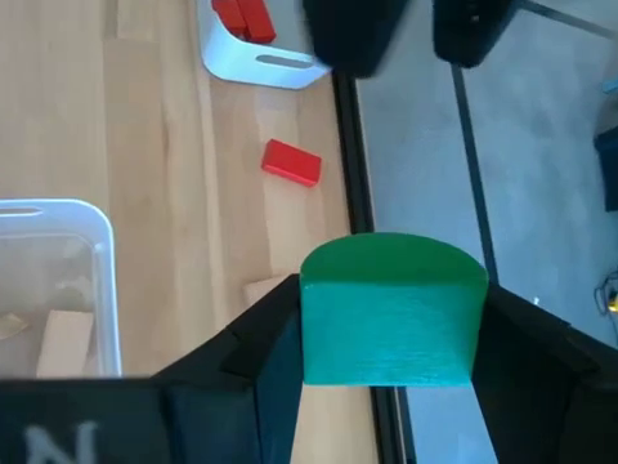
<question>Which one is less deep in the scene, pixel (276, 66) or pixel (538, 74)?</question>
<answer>pixel (276, 66)</answer>
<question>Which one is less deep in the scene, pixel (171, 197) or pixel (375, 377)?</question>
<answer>pixel (375, 377)</answer>
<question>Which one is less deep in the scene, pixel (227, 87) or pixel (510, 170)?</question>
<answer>pixel (227, 87)</answer>
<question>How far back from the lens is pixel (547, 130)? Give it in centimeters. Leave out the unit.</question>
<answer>209.6</answer>
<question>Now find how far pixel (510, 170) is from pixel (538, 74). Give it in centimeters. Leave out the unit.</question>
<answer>65.6</answer>
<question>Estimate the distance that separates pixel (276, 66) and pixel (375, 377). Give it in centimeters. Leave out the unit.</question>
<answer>36.6</answer>
